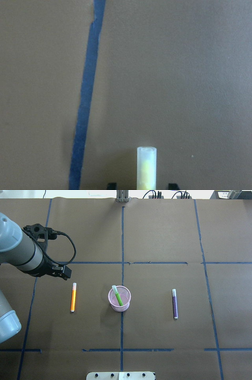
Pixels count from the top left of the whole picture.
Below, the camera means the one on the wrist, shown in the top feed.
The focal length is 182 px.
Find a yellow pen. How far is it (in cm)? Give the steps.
Pixel: (147, 166)
Edges: (136, 168), (156, 168)
Span in pixels = 156 - 136 = 20 px
Real span ~ 1.6 cm
Distance = focal length * real span / span in pixels = 182 * 1.6 / 20 = 14.6 cm
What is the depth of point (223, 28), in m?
0.16
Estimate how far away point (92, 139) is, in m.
0.15
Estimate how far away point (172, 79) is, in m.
0.16
